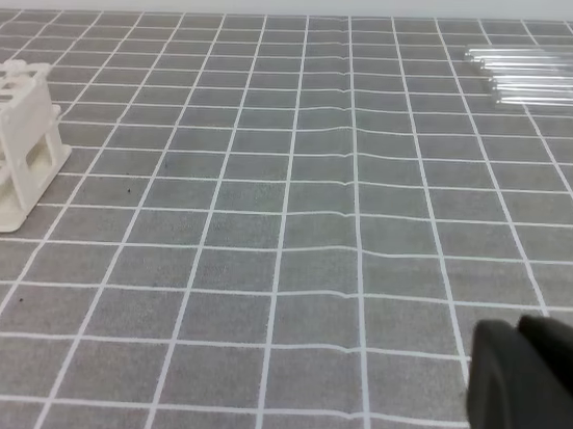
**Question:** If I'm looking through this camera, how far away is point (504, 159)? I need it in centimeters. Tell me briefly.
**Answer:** It's about 45.4 centimeters away.

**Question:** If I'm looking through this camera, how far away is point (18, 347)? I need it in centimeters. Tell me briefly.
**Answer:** It's about 30.3 centimeters away.

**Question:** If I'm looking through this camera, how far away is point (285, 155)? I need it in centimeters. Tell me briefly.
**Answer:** It's about 45.8 centimeters away.

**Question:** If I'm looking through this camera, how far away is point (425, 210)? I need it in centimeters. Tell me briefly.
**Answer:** It's about 40.1 centimeters away.

